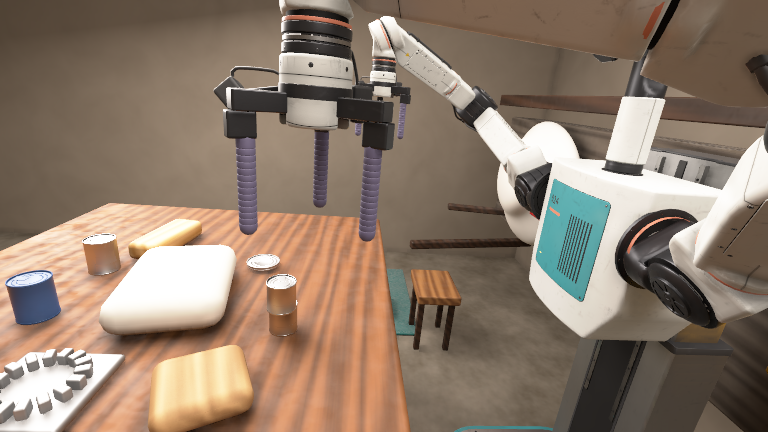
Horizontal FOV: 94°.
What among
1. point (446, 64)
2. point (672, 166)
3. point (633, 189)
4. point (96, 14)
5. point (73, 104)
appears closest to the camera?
point (633, 189)

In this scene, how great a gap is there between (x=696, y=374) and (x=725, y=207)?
22.88 inches

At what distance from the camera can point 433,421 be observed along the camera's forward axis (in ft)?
4.970

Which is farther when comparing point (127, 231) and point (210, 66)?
point (210, 66)

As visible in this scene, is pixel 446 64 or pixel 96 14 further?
pixel 96 14

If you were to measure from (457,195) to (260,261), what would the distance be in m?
2.229

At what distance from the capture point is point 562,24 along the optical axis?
0.734 ft

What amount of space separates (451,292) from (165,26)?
258.1 centimetres

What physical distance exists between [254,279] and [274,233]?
1.053 feet

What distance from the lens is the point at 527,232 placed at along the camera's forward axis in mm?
1630

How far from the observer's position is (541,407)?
1634 mm

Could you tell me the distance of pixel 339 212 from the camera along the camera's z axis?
9.781ft

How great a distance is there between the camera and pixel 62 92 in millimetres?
2565

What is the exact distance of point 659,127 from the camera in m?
1.755

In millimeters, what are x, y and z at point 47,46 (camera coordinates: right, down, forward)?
(-2305, -1161, 2467)

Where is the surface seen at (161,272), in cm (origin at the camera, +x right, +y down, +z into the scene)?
(-47.7, 12.1, 77.3)

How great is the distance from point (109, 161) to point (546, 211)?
3.146 meters

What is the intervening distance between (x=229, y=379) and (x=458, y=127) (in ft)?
8.478

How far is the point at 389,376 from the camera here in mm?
651

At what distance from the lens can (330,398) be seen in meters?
0.594

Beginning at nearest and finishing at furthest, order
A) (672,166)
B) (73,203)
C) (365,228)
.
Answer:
(365,228) → (672,166) → (73,203)

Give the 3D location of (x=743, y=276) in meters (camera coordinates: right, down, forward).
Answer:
(0.374, 0.063, 0.375)

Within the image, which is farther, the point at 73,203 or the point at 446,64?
the point at 73,203
